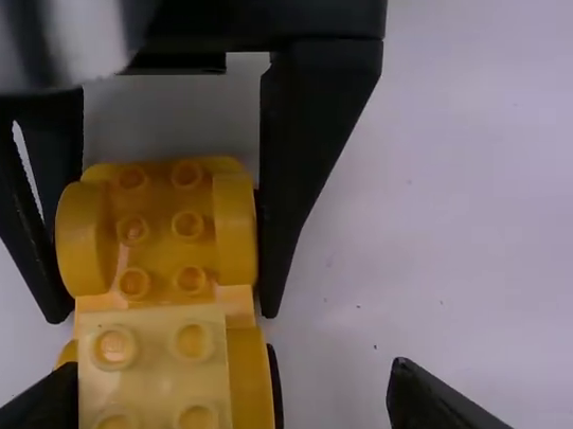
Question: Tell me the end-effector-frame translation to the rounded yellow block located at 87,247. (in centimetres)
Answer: Left 3.8 cm, then up 2.4 cm, then forward 2.2 cm.

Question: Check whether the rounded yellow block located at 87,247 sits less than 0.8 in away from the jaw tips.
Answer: No.

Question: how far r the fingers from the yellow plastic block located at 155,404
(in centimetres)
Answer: Approximately 1.9 cm.

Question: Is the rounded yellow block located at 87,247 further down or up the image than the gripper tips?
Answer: Up.

